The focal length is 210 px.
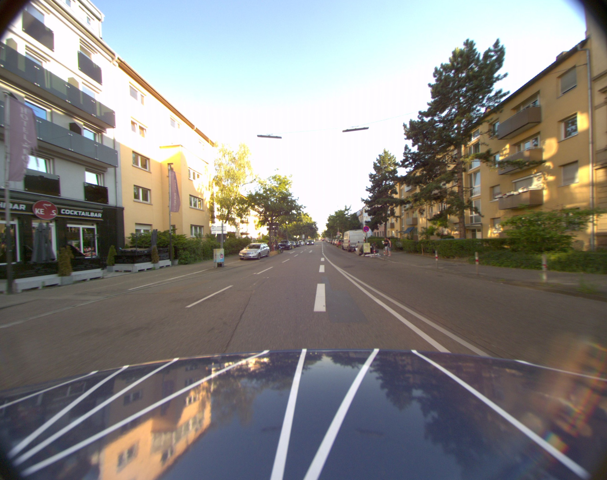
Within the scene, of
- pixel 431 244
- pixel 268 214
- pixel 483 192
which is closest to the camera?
pixel 431 244

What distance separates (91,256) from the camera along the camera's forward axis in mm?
13987

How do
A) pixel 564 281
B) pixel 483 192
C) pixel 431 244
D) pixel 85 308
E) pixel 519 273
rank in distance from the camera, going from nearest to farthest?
pixel 85 308 < pixel 564 281 < pixel 519 273 < pixel 431 244 < pixel 483 192

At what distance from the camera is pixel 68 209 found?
12.5 metres

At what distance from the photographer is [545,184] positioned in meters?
14.1

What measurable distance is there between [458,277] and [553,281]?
2653 millimetres

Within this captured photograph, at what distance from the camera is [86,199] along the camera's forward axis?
44.8 feet

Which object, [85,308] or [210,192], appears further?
[210,192]

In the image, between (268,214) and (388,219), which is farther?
(388,219)

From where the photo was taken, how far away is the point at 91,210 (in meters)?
13.9

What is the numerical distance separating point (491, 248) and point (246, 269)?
15.0 meters

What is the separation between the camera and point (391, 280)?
28.1 feet

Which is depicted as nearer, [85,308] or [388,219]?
[85,308]

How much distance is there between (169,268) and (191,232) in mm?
8118

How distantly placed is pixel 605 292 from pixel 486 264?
511cm

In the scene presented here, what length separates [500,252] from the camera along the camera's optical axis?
36.2 ft

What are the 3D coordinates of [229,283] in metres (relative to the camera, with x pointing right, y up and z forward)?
(-3.23, -1.74, 9.17)

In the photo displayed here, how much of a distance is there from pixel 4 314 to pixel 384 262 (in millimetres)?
16918

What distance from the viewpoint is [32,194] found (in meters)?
11.3

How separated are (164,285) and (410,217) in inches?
1421

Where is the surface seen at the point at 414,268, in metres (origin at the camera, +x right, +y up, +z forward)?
(6.15, -1.43, 11.93)

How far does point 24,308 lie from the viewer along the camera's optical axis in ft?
21.0

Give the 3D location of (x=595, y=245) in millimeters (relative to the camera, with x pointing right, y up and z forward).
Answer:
(15882, -166, 11656)
